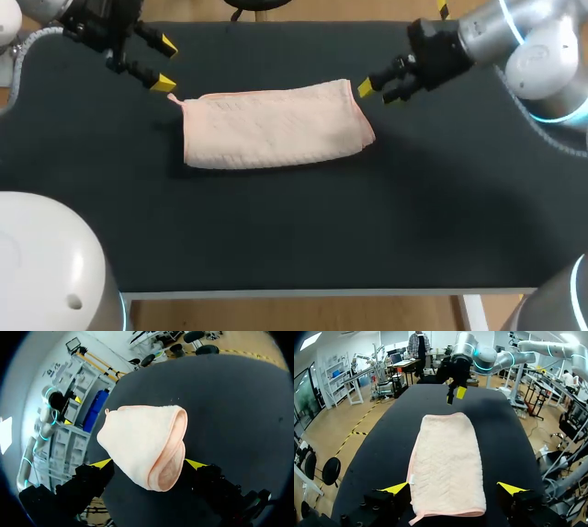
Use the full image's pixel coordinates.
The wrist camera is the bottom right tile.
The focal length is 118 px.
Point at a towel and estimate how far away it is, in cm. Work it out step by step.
Pixel: (447, 463)
Endpoints: (407, 471), (481, 463)
Size in the image = √((481 - 407)² + (471 - 463)²) = 74 px
Real size ≈ 20.3 cm
Distance = focal length × real size / size in the image = 118 × 20.3 / 74 = 32.4 cm
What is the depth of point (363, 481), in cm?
26.6
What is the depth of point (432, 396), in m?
0.625
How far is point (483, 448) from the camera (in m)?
0.383
